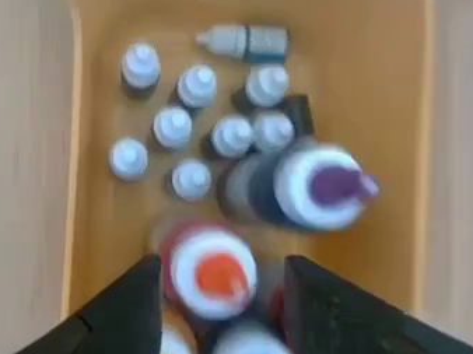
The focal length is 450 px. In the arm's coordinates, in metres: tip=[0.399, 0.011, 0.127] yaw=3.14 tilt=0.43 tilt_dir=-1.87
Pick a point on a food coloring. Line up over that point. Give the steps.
Food coloring: pixel (206, 272)
Going straight down, the gripper lands at: (187, 265)
Gap right in the picture ≈ 0.006 m
Gap up in the picture ≈ -0.003 m
Picture right, in the arm's axes = (cos(yaw), sin(yaw)) = (cos(3.14), sin(3.14)) = (-1.000, 0.002)
Picture up, in the arm's axes = (-sin(yaw), cos(yaw)) = (-0.002, -1.000)
Move = gap right × picture right + gap up × picture up = 0.006 × (-1.000, 0.002) + (-0.003) × (-0.002, -1.000) = (-0.006, 0.003) m
Target = tip + move = (0.399, 0.011) + (-0.006, 0.003) = (0.393, 0.014) m
Distance to move = √((-0.006)² + 0.003²) = 0.007 m
Lined up before moving (within 0.02 m)? 0.007 < 0.02, so yes
